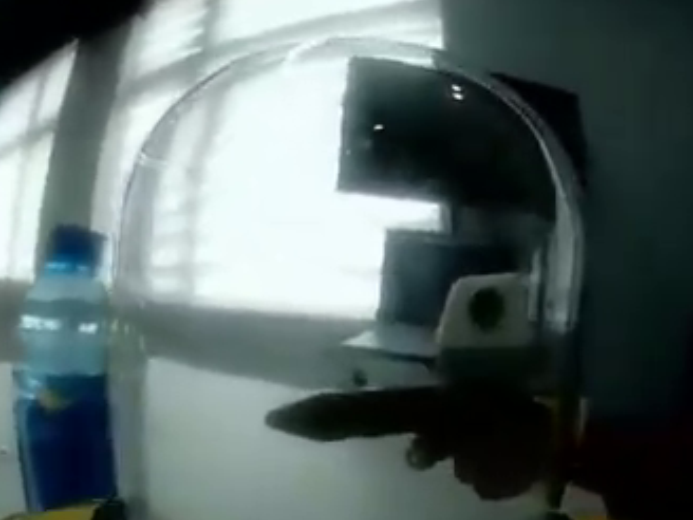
- Taking 200 centimeters as the threshold, is the spot at 17,227 beyond it from the camera? Write 1 for yes and 0 for no.
- 1
- Which is further into the scene, the spot at 605,284 or the spot at 43,174?
- the spot at 43,174
- Need the closer of the spot at 607,392 and the spot at 227,39 to the camera.
- the spot at 607,392
- The spot at 607,290: less than 300 centimeters from camera? Write 1 for yes and 0 for no.
- 1
- Based on this photo, what's the distance between the spot at 605,284 and the spot at 47,332? Give it in cm.
- about 121.3 centimeters
- Compute the depth of the spot at 47,332 in camera coordinates. Give it in cm.
- about 19.9 centimeters
